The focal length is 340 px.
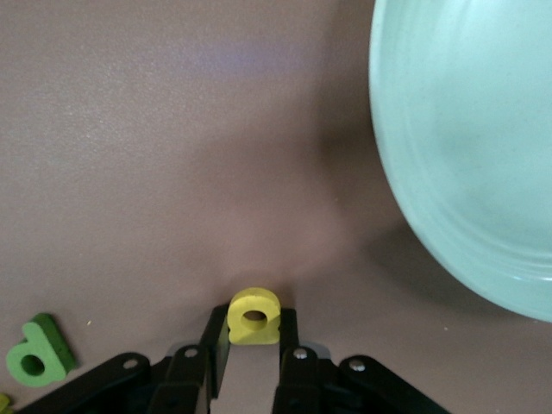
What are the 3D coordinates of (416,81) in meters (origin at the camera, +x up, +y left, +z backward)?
(0.048, -0.052, -0.125)

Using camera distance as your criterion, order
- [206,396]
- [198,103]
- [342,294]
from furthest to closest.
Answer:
[342,294] > [198,103] > [206,396]

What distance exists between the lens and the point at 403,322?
15.9 cm

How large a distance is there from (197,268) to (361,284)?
75 mm

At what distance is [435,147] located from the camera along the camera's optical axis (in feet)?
0.43

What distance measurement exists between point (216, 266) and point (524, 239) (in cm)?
13.5

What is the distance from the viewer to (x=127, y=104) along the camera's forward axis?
13.3 centimetres

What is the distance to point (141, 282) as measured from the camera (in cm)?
15.2

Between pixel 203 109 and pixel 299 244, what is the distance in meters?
0.07

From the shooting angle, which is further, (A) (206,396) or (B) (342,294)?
(B) (342,294)

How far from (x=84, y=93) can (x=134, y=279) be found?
8.1 cm

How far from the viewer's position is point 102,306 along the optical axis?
0.15 meters

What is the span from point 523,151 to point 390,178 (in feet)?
0.22

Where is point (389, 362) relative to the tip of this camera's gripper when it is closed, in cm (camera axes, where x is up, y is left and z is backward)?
(-1.7, -6.6, -0.1)

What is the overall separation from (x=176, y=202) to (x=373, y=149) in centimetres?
8.6

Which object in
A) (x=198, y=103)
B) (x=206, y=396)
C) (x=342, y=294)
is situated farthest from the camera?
(x=342, y=294)

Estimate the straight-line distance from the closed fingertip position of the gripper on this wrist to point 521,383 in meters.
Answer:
0.14

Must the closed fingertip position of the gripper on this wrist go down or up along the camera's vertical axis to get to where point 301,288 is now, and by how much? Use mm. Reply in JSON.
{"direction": "up", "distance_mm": 23}

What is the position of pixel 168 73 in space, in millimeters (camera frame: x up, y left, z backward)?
(53, 43, -131)

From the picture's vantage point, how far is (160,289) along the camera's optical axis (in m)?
0.15

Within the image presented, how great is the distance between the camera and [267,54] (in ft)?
0.42

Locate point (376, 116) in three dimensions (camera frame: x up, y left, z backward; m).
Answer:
(0.030, -0.032, -0.108)

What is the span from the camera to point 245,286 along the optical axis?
153 millimetres

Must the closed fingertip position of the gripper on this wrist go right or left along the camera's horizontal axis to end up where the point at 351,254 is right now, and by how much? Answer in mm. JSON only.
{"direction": "right", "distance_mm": 44}

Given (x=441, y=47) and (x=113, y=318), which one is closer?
(x=441, y=47)

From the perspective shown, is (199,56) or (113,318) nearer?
(199,56)

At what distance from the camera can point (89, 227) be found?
0.14 metres
